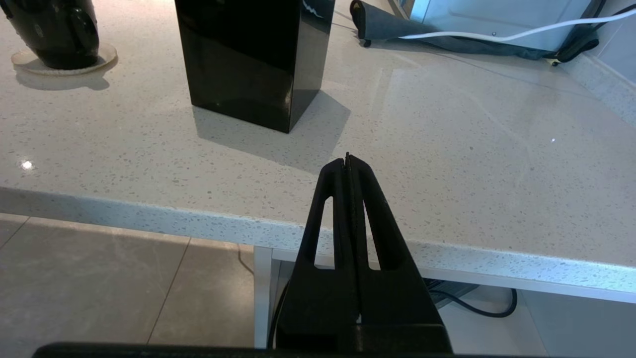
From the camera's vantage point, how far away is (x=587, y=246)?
1.066 feet

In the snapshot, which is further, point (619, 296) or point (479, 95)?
point (479, 95)

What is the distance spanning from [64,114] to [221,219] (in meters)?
0.227

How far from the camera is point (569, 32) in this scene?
67.5 cm

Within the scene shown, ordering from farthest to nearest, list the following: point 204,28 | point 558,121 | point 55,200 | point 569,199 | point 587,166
point 558,121, point 587,166, point 569,199, point 204,28, point 55,200

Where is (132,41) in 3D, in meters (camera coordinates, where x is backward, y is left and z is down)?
(-0.490, 0.287, -0.210)

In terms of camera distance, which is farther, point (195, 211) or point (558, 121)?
point (558, 121)

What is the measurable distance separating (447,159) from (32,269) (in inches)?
55.21

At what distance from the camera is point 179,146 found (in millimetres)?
338

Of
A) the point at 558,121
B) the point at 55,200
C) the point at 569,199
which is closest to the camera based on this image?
the point at 55,200

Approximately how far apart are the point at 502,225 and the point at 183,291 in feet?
3.597

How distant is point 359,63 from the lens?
55.6 centimetres

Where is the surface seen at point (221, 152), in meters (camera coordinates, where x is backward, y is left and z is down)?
(-0.341, 0.105, -0.027)

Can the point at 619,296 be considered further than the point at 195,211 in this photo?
Yes

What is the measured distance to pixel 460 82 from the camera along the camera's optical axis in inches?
22.27

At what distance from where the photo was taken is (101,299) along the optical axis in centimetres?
107.3

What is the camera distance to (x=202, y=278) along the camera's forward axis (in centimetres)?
116.3

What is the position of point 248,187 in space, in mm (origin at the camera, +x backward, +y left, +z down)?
(-311, 70, 9)

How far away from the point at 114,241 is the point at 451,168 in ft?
4.195

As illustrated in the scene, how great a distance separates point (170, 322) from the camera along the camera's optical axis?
105.2cm

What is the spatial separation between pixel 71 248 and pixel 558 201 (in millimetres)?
1457

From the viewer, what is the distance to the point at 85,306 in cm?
105.3

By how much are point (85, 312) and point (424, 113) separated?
1.208m
